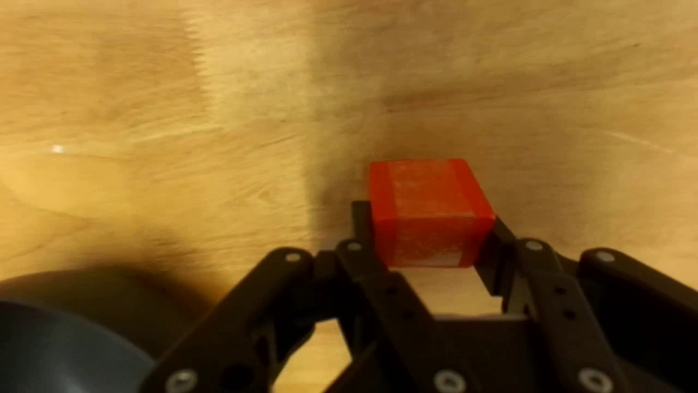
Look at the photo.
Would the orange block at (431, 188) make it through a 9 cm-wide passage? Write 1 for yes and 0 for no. 1
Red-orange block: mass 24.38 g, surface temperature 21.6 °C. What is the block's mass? 24.38 g
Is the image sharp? No, it's somewhat blurry.
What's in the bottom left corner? It is a dark, rounded object that looks like a bowl, only partly in view.
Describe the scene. A black gripper has its fingers around a red-orange block above a light wooden surface. Part of a dark, rounded, bowl-like object shows at the lower left.
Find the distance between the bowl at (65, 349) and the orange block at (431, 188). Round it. 25 cm
